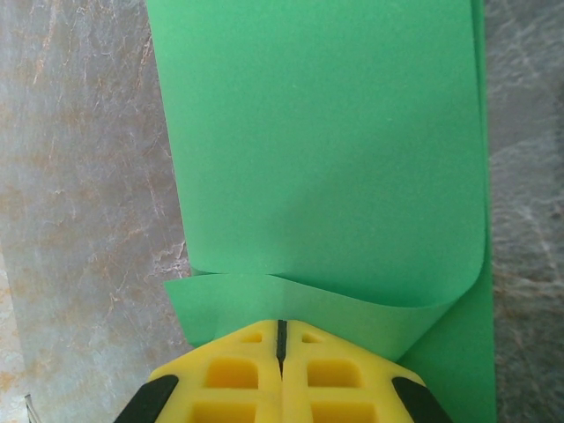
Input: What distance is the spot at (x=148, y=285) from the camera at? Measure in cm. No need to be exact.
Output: about 16 centimeters
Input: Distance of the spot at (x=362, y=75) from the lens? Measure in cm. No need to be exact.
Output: about 7 centimeters
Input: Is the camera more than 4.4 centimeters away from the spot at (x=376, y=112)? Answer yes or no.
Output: yes
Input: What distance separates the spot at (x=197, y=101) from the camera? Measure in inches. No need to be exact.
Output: about 4 inches
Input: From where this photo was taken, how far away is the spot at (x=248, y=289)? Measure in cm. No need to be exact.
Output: about 10 centimeters
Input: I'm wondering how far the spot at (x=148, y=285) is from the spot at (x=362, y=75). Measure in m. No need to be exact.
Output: about 0.13 meters
